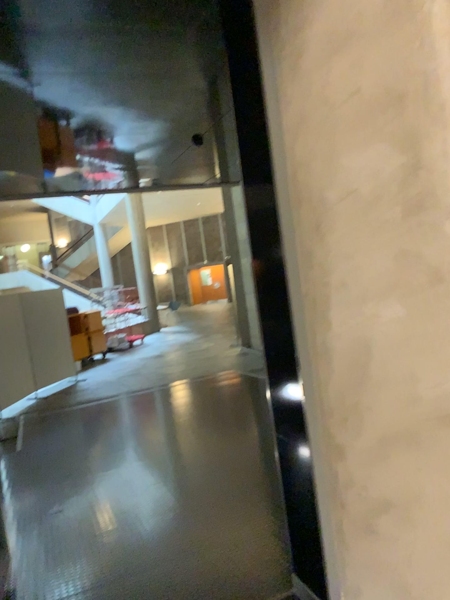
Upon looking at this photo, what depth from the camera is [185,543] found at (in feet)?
9.11

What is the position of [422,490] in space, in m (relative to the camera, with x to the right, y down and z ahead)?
(0.60, 0.58, 1.52)

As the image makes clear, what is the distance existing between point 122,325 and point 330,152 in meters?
1.06

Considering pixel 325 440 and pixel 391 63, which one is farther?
pixel 325 440

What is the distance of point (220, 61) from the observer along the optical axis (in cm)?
219

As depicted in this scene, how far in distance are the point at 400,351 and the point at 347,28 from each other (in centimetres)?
99

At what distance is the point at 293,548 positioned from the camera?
87.5 inches

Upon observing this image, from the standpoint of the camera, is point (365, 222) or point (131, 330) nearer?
point (365, 222)

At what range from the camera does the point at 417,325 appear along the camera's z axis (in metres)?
1.46

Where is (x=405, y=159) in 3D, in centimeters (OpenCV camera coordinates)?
(51, -39, 141)

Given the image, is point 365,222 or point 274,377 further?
point 274,377

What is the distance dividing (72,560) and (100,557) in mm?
178

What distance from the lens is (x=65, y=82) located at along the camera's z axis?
8.46 ft

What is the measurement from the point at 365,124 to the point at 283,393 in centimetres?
105

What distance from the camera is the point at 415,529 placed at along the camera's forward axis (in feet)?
5.15

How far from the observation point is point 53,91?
8.67 ft

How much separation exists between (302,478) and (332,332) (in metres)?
0.64

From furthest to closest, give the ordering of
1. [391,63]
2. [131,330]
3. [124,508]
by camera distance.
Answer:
[124,508] → [131,330] → [391,63]

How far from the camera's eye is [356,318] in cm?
164

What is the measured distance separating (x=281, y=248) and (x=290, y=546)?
1.39m

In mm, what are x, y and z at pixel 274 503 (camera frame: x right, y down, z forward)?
(296, 1261, 3064)

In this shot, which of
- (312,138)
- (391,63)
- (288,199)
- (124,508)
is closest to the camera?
(391,63)

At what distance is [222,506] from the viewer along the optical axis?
10.2 feet
